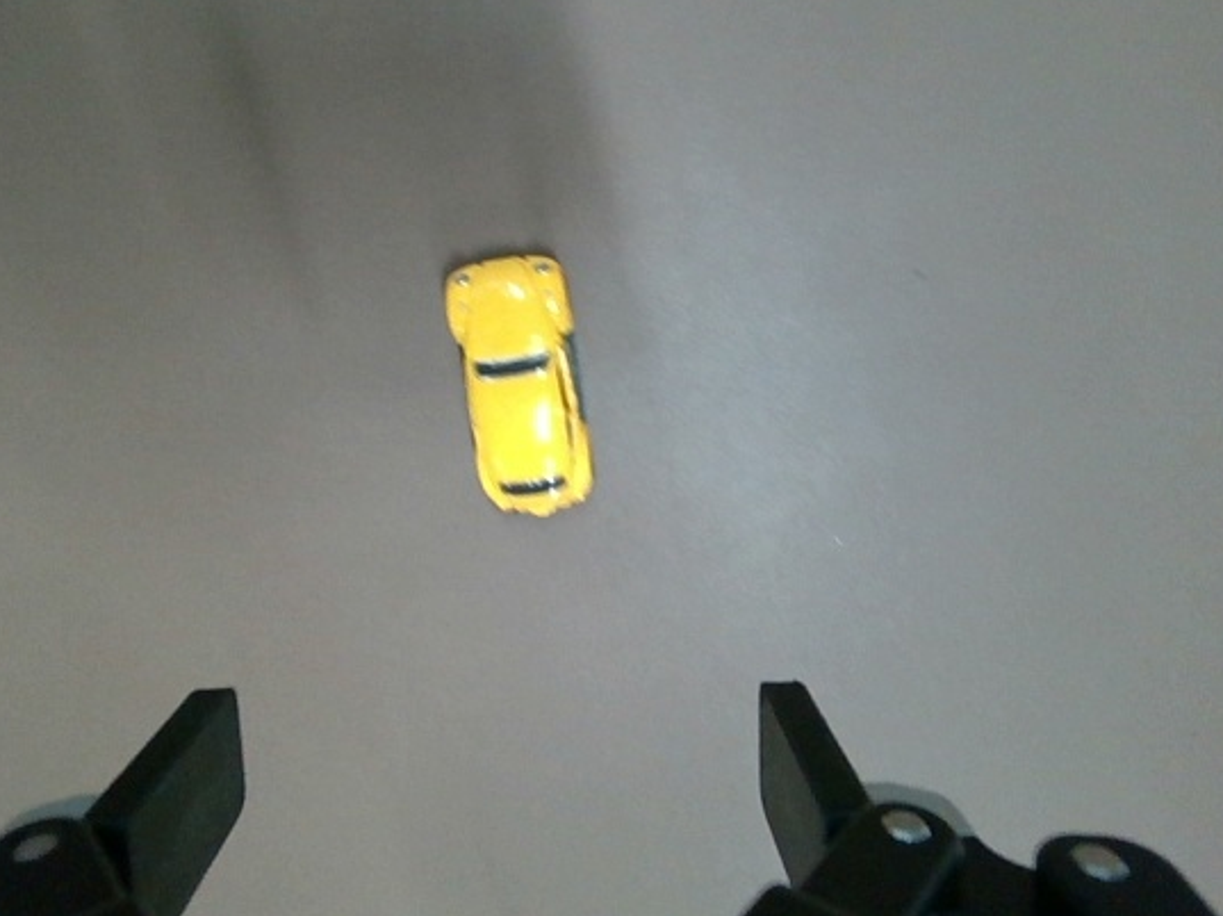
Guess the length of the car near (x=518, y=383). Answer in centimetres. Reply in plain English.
10.3 cm or so.
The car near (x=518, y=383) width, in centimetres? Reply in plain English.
4.1 cm
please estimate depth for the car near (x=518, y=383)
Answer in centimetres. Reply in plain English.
The car near (x=518, y=383) sits about 32.1 cm away.
